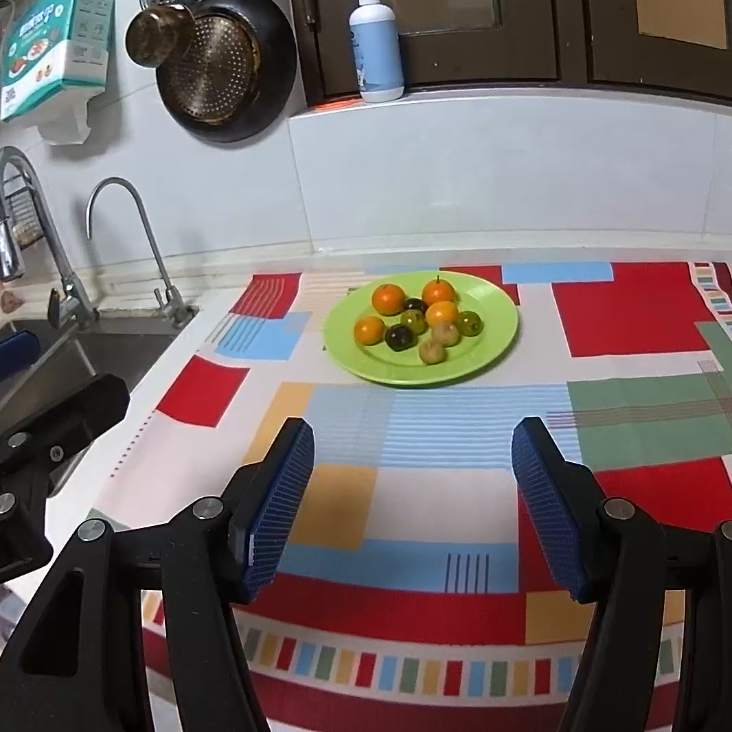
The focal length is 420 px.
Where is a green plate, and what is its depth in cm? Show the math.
Location: (492, 336)
Endpoints: (322, 329), (518, 329)
Size in pixels = 518 - 322 = 196 px
Actual size ≈ 21.9 cm
Distance = focal length × actual size / size in pixels = 420 × 21.9 / 196 = 46.9 cm
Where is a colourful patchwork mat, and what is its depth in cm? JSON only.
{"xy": [440, 456], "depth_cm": 33.4}
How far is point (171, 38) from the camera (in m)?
0.381
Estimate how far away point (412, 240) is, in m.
0.588
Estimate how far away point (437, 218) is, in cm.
56.6
